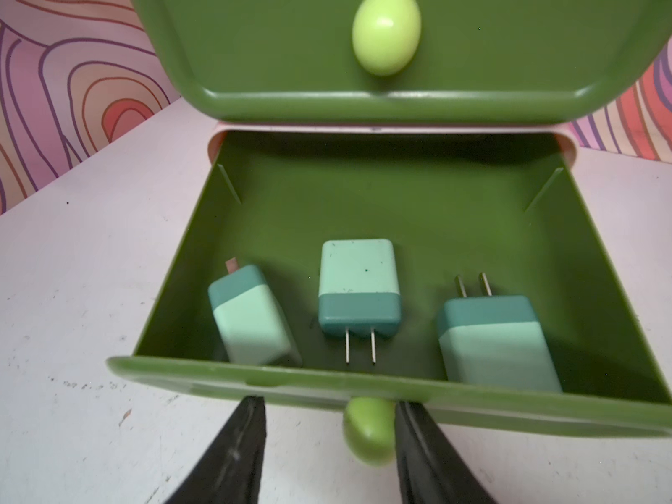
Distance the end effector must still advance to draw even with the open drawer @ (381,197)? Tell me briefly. Approx. 104mm.
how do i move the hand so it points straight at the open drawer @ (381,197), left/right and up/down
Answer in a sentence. The move is 26mm to the right and 39mm up.
